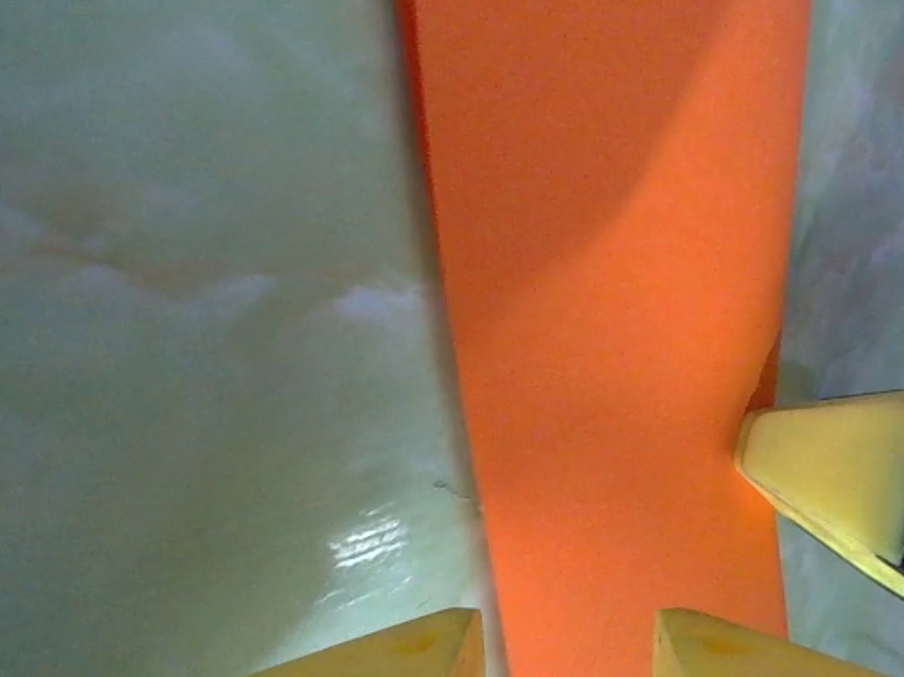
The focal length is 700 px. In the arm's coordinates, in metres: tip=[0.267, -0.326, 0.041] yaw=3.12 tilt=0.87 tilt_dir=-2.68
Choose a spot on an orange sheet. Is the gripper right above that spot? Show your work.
Orange sheet: pixel (608, 99)
Where the gripper would land: (444, 544)
Error right in the picture ≈ 0.034 m
Error up in the picture ≈ 0.075 m
Picture right, in the arm's axes = (cos(yaw), sin(yaw)) = (cos(3.12), sin(3.12)) = (-1.000, 0.022)
Picture up, in the arm's axes = (-sin(yaw), cos(yaw)) = (-0.022, -1.000)
Move = error right * picture right + error up * picture up = 0.034 * (-1.000, 0.022) + 0.075 * (-0.022, -1.000) = (-0.036, -0.074) m
Target = tip + move = (0.267, -0.326) + (-0.036, -0.074) = (0.231, -0.400) m
Distance to move = sqrt((-0.036)^2 + (-0.074)^2) = 0.082 m
Lined up (within 0.02 m)? 0.082 >= 0.02, so no
